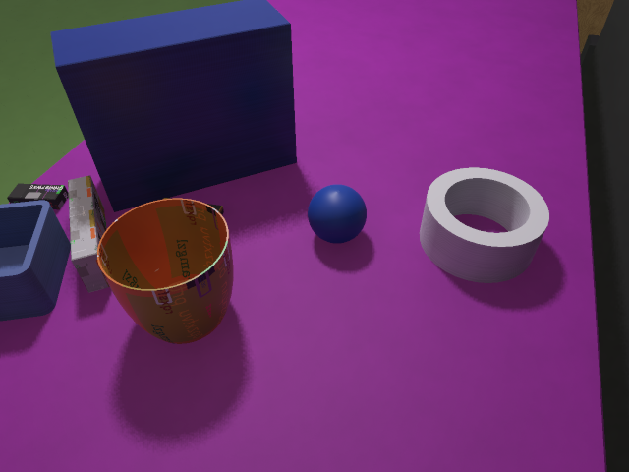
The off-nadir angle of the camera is 45°.
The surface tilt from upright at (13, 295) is 0°.
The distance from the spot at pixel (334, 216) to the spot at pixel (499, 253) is 14.6 cm.
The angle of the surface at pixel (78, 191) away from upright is 90°.
